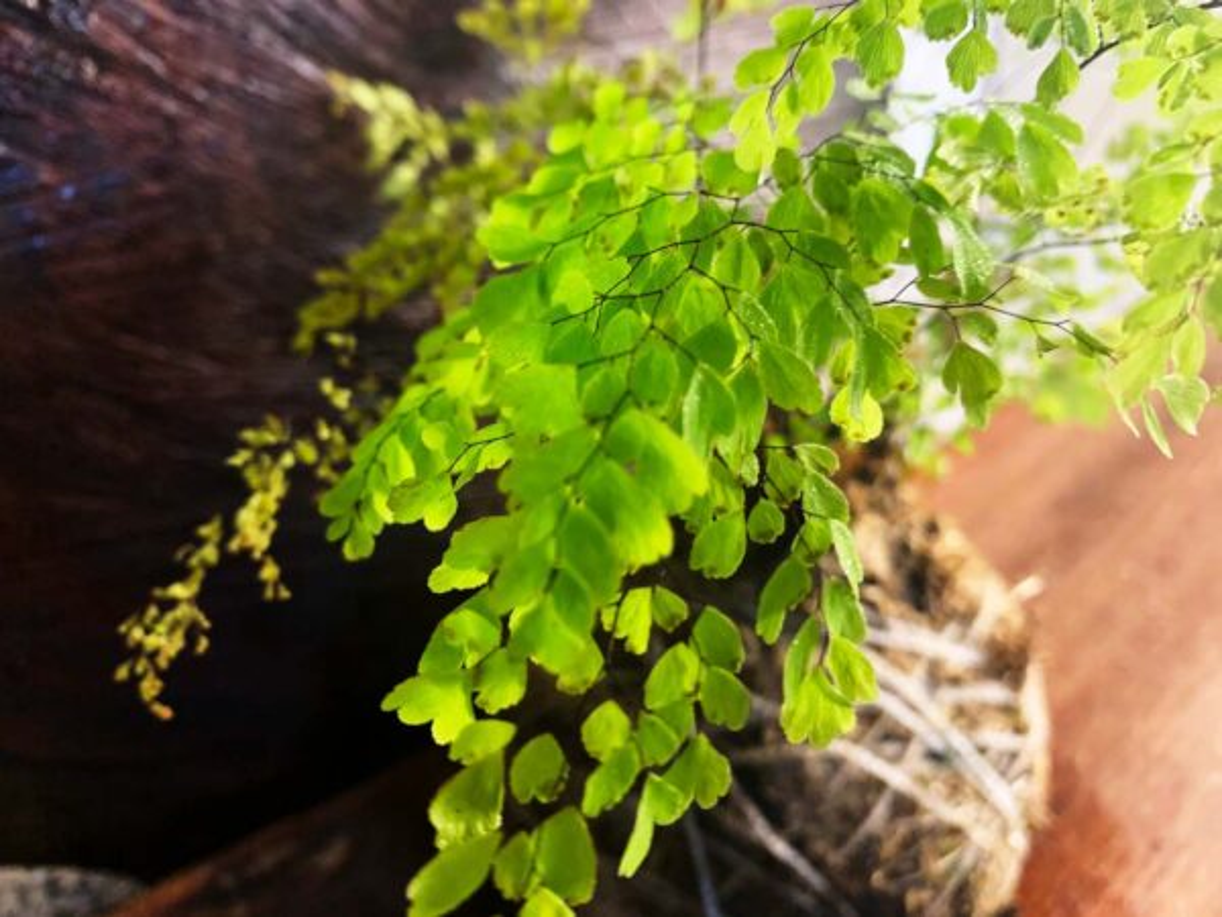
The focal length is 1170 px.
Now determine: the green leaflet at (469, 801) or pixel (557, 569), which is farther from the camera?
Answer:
The green leaflet at (469, 801) is farther.
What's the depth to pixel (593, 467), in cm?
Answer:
I'd estimate 12.8cm.
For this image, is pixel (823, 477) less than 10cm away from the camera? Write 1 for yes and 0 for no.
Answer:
0
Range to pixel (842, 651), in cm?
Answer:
Looks like 15.4cm.
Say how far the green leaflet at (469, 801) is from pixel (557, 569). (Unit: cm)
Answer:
Looks like 4.1cm.
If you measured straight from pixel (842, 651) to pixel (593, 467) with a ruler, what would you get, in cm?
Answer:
My estimate is 4.8cm.
